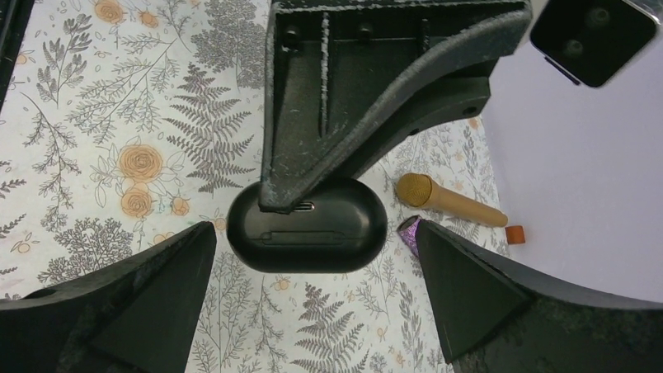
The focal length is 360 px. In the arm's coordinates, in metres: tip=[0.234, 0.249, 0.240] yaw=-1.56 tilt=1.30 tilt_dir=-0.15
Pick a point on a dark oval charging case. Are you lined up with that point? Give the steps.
Dark oval charging case: pixel (326, 238)
Spot straight below the gripper: (314, 229)
Gap right in the picture ≈ -0.001 m
Gap up in the picture ≈ -0.007 m
Picture right, in the arm's axes = (cos(yaw), sin(yaw)) = (cos(-1.56), sin(-1.56)) = (0.011, -1.000)
Picture up, in the arm's axes = (-sin(yaw), cos(yaw)) = (1.000, 0.011)
Move = gap right * picture right + gap up * picture up = -0.001 * (0.011, -1.000) + (-0.007) * (1.000, 0.011) = (-0.007, 0.001) m
Goal = tip + move = (0.234, 0.249) + (-0.007, 0.001) = (0.227, 0.250) m
Distance to move = sqrt((-0.007)^2 + 0.001^2) = 0.007 m
Lined up (within 0.02 m)? 0.007 < 0.02, so yes
